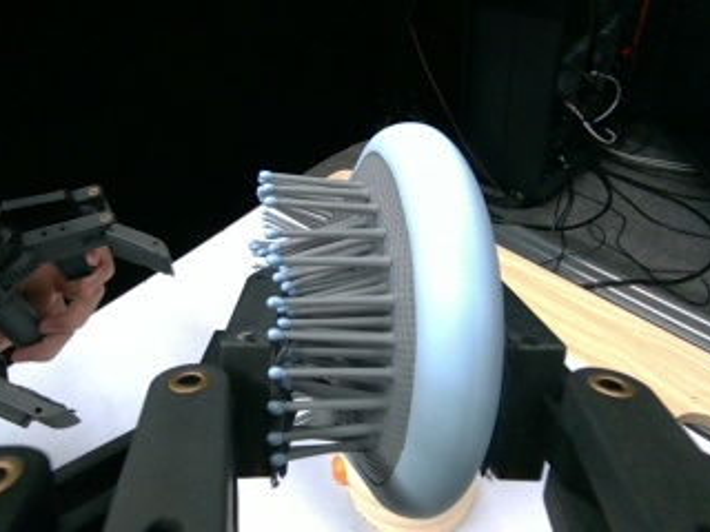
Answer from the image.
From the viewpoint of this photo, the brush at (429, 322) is 6.9 centimeters away.
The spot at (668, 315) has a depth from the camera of 126.2 centimeters.
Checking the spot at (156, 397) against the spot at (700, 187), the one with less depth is the spot at (156, 397).
